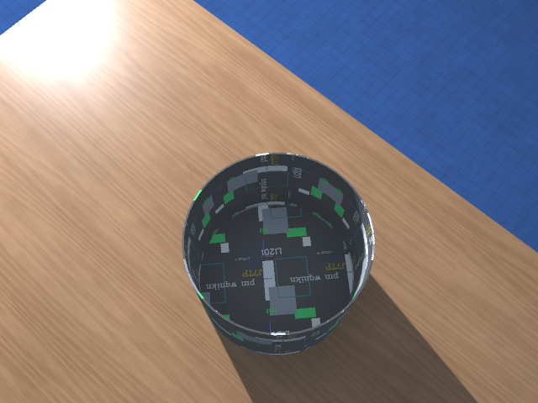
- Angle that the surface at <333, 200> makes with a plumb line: 0 degrees
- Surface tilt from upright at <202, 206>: 0 degrees
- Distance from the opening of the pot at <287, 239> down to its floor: 9.4 cm
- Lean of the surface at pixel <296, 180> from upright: 0 degrees
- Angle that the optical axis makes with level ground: 68 degrees
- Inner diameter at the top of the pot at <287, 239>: 12.6 cm
